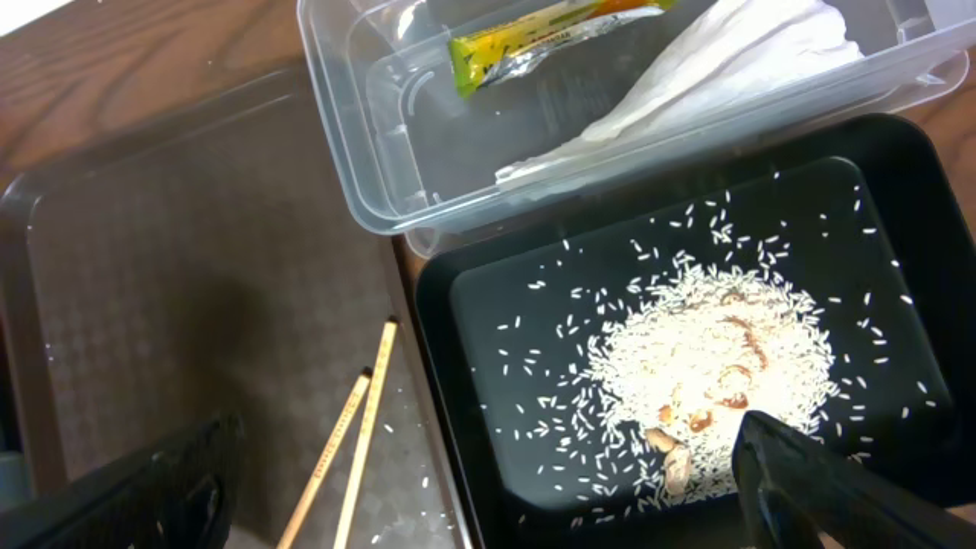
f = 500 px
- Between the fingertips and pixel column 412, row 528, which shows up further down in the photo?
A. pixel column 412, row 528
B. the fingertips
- A
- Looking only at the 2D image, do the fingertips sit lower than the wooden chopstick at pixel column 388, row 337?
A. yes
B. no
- A
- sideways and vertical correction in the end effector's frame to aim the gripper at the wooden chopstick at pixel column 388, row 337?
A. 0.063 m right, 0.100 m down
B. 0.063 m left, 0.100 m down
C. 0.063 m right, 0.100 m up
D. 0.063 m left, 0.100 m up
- B
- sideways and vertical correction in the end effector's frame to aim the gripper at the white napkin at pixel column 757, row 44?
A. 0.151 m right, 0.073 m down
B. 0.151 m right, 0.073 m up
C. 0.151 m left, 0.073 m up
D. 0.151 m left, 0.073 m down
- B
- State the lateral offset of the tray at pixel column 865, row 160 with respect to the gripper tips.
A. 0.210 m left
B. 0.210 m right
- B
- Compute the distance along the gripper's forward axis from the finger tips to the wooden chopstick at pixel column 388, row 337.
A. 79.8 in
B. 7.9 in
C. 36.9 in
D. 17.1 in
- B
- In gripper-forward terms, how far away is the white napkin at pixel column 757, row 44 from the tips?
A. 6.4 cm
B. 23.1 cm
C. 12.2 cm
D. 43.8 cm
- B
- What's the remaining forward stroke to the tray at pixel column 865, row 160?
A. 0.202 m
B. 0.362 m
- A
